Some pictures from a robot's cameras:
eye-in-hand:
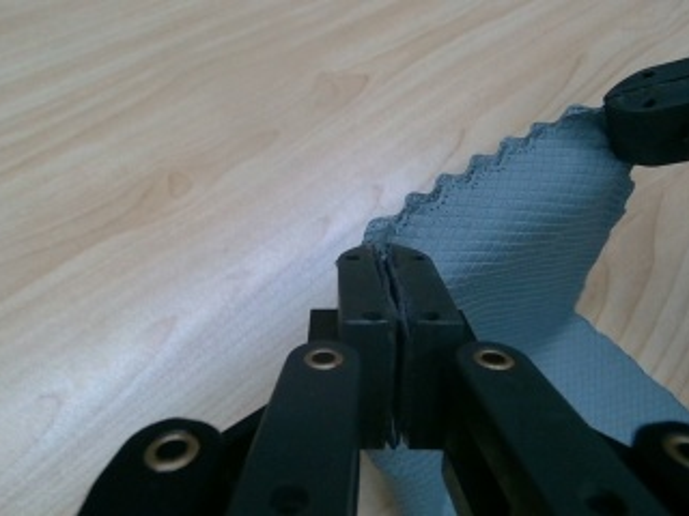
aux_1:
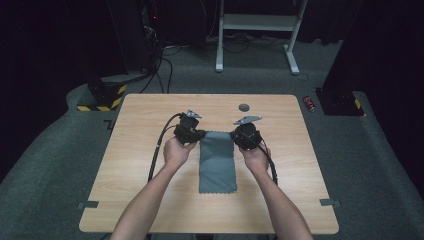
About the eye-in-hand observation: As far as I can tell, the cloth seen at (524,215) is 0.131 m from the camera.
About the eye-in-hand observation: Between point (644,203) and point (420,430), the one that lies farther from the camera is point (644,203).
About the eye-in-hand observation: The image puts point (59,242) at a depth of 0.203 m.
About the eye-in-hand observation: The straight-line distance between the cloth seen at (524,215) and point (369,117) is 0.145 m.
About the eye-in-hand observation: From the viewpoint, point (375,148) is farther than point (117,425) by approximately 0.072 m.
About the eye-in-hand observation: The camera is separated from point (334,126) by 0.250 m.
